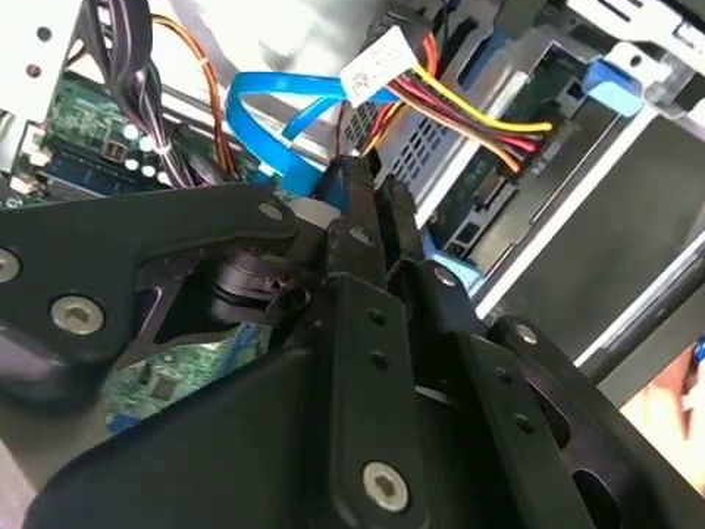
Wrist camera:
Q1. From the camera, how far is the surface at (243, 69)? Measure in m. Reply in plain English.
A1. Looking through the camera, the surface at (243, 69) is about 0.301 m away.

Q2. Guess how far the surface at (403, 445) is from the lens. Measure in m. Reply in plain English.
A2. From where the picture was taken, the surface at (403, 445) is about 0.070 m away.

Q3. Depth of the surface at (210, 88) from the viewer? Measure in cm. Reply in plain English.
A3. In this image, the depth of the surface at (210, 88) is roughly 27.7 cm.

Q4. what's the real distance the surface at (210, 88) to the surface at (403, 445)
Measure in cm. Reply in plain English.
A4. The straight-line distance between the surface at (210, 88) and the surface at (403, 445) is 24.5 cm.

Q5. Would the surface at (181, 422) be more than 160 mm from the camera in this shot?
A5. no

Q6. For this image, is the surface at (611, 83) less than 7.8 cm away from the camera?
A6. no

